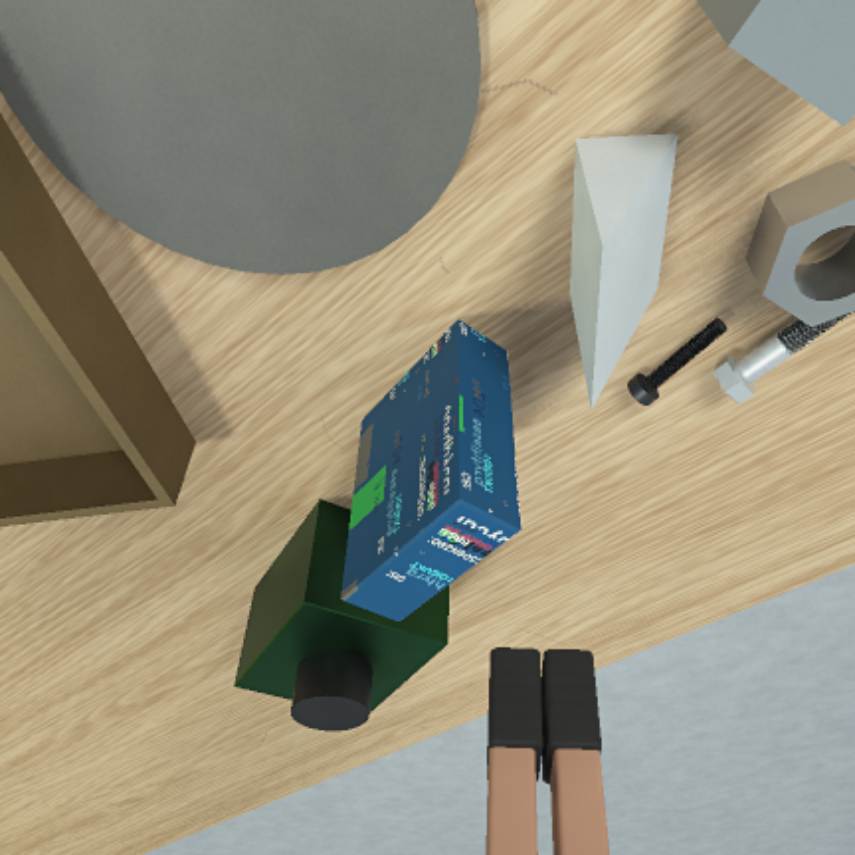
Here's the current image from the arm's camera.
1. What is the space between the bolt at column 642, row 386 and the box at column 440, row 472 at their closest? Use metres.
0.04
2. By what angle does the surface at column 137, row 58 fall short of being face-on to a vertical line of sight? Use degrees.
0
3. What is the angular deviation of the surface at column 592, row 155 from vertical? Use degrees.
0
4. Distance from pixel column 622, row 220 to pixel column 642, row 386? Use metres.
0.08
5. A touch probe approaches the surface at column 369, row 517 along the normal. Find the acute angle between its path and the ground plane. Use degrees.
0
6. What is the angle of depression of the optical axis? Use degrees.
46
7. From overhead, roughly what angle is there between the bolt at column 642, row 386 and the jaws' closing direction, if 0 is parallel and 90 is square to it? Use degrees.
53
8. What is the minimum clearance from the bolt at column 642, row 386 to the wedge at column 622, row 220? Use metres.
0.02
